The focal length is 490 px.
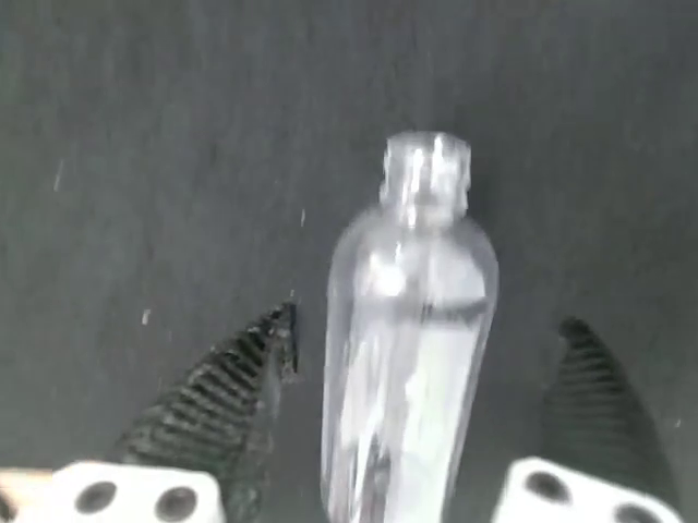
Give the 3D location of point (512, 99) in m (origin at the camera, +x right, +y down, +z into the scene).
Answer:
(0.043, -0.039, 0.125)

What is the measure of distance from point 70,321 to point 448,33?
5.50 inches

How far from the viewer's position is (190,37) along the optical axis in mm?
121

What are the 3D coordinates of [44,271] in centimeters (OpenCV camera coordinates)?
(-9.0, 0.5, 15.0)

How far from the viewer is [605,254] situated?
14.2cm

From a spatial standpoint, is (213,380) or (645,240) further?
(645,240)

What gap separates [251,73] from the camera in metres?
0.124

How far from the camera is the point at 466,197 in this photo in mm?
136

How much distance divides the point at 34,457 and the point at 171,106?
14.5cm

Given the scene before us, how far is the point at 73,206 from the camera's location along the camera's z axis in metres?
0.141

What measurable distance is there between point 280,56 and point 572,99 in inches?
2.89

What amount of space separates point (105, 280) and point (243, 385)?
0.238ft

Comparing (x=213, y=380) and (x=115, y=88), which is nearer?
(x=213, y=380)

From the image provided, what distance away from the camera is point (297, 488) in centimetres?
18.7

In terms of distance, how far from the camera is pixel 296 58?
12.3cm

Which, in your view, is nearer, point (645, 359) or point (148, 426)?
point (148, 426)

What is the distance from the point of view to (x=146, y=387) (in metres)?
0.168
